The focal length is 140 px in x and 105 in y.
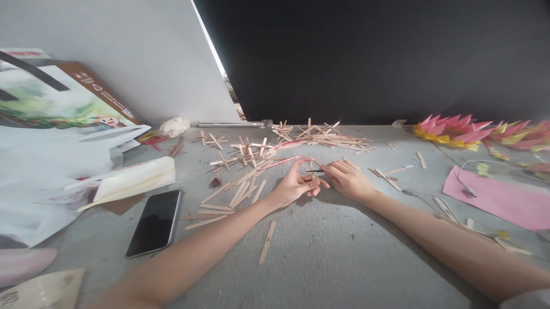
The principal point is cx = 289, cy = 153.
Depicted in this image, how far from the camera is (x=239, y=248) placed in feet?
0.919

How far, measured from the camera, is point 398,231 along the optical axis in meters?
0.295

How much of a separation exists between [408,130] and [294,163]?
0.559 meters

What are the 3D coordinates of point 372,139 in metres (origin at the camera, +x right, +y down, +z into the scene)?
(0.326, -0.071, 0.533)

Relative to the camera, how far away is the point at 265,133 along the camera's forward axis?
598mm

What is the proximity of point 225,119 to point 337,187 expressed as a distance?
22.77 inches

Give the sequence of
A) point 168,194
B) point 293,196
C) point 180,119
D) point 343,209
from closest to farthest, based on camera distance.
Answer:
point 293,196 → point 343,209 → point 168,194 → point 180,119

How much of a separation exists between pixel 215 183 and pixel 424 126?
773mm

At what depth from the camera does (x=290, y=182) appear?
12.51 inches

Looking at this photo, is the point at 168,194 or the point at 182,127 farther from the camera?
the point at 182,127

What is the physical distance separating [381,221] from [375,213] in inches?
0.90

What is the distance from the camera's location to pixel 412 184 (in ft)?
1.242

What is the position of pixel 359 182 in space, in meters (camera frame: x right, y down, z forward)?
(0.156, 0.087, 0.304)

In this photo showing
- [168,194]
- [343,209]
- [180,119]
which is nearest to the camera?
[343,209]

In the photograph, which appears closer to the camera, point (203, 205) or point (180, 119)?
point (203, 205)

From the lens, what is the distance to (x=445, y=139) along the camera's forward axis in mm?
487

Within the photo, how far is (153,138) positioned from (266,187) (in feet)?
1.918

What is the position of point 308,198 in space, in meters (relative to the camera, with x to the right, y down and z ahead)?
(0.051, 0.156, 0.356)

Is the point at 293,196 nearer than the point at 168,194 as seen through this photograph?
Yes

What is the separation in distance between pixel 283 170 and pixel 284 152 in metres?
0.099

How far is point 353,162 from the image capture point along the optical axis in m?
0.444

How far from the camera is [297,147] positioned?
0.508 m

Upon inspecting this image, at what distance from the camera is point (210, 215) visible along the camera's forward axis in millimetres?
332
